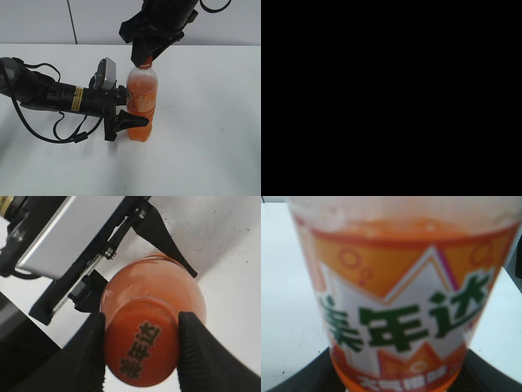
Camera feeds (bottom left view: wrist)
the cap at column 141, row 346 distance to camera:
10.9 cm.
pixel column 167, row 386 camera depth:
36.8 cm.
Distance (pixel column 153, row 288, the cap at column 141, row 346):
3.9 cm.
